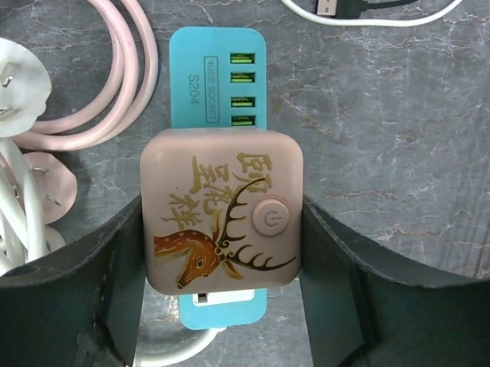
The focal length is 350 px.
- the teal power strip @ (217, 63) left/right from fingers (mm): left 2
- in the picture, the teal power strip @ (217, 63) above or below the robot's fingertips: above
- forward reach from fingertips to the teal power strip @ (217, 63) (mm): 64
